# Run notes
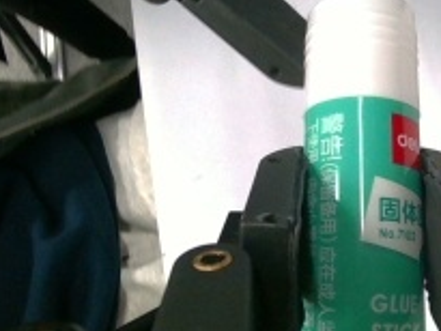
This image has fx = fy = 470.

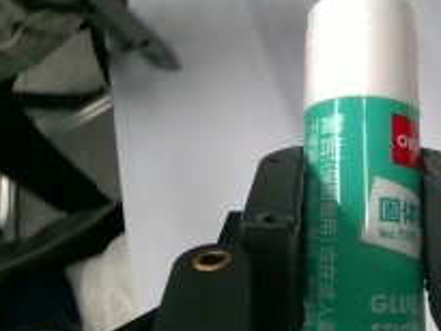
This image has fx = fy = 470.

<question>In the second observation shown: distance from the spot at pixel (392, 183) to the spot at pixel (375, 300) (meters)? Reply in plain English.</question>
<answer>Roughly 0.020m.</answer>
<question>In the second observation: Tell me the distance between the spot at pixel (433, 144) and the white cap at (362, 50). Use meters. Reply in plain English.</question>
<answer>I get 0.188m.</answer>
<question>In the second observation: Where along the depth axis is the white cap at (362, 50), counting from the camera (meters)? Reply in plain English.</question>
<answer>That's 0.083m.</answer>
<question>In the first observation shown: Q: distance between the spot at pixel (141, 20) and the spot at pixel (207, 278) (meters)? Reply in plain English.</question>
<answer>Looks like 0.264m.</answer>
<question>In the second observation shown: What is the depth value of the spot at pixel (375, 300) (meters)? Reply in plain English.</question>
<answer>That's 0.074m.</answer>
